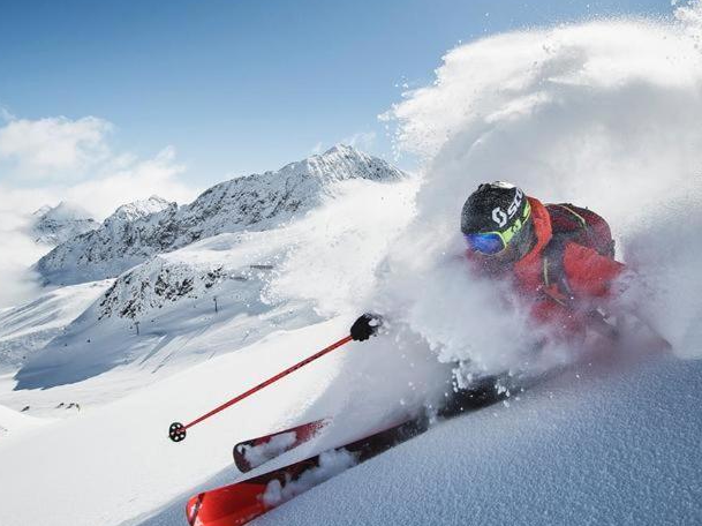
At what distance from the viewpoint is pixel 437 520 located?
270 centimetres

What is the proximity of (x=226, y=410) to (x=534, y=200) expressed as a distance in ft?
16.8

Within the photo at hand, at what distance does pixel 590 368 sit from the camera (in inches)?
153

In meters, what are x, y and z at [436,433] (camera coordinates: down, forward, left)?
(1.21, 3.82, -0.63)

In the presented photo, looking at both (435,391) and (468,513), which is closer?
(468,513)

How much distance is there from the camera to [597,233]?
4.83 metres

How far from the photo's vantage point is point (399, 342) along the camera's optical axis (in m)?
5.16

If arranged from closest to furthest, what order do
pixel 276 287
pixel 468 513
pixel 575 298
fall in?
pixel 468 513 < pixel 575 298 < pixel 276 287

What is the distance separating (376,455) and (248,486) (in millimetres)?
929

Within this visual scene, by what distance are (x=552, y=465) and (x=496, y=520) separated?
471mm

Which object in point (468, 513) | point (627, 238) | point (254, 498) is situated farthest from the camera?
point (627, 238)

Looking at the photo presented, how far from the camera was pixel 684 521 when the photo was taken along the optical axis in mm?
2107

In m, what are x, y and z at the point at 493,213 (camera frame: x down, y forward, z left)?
(-0.42, 4.15, -1.20)

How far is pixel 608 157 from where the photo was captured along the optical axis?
6588 millimetres

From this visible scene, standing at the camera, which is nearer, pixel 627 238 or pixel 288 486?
pixel 288 486

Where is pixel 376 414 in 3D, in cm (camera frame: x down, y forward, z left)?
(132, 464, -24)

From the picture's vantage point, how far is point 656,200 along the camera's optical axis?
17.4 ft

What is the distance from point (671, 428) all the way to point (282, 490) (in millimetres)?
2478

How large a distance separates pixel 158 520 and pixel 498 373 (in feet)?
9.46

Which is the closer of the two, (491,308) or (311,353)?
(491,308)

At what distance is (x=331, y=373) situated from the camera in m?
6.04

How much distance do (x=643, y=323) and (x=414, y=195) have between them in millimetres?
3930

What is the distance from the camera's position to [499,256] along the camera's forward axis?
4.35 metres
